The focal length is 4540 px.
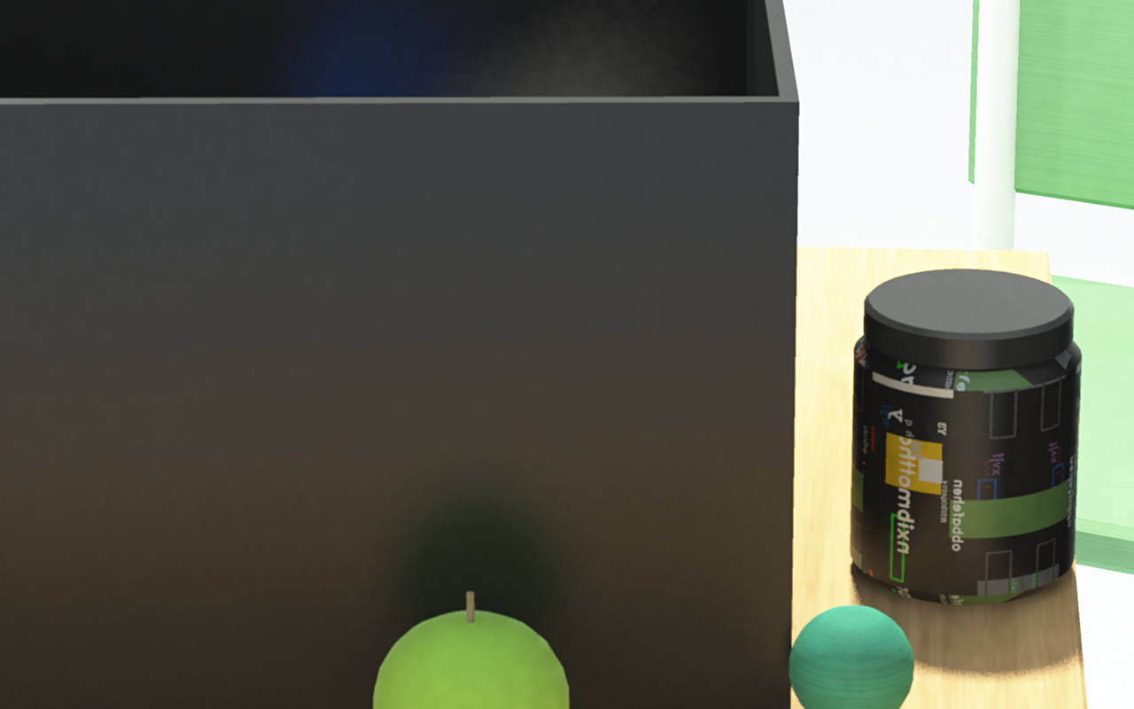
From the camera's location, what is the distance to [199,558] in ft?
5.06

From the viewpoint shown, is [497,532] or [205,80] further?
[205,80]

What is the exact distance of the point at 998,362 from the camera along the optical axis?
1.62 metres

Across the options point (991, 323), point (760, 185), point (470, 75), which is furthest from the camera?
point (470, 75)

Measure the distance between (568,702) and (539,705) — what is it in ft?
0.07

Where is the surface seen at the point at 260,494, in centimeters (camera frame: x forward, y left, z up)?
(153.5, 10.4, -4.8)

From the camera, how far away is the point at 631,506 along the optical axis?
5.039ft

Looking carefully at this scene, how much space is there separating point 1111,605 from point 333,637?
2233 millimetres

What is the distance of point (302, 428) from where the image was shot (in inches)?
60.10

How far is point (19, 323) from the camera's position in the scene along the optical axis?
1514mm

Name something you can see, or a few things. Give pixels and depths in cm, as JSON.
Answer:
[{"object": "ball", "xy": [851, 661], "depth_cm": 152.6}]

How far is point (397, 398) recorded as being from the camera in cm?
152.3

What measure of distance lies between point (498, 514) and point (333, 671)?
0.266 ft

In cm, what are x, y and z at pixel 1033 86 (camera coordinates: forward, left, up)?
(302.9, -31.2, 17.9)

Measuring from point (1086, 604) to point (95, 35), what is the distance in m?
2.06

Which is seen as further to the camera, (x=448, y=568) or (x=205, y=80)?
(x=205, y=80)

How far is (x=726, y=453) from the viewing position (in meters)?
1.53

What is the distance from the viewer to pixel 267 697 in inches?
61.40
